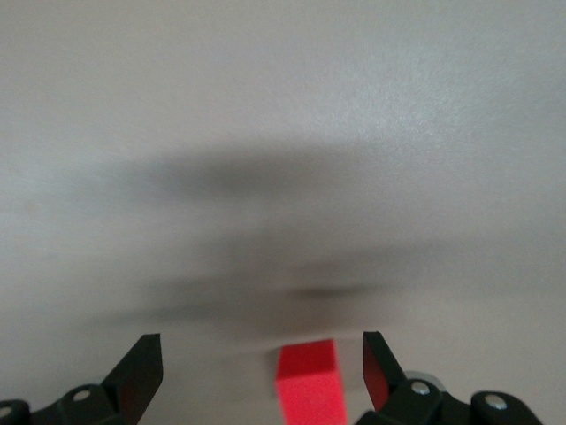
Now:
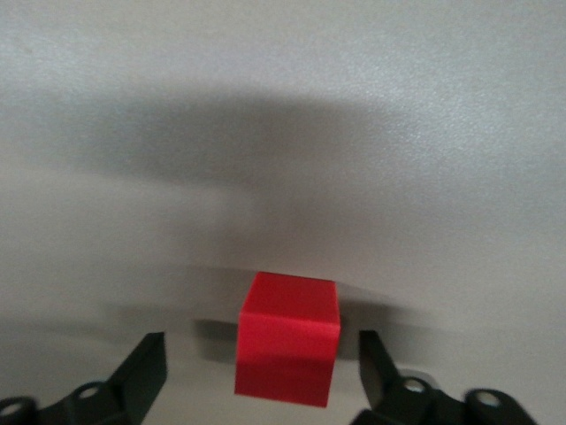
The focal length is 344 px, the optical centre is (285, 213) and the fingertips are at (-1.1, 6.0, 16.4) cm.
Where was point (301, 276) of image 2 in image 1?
[310, 342]
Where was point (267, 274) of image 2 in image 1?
[288, 347]
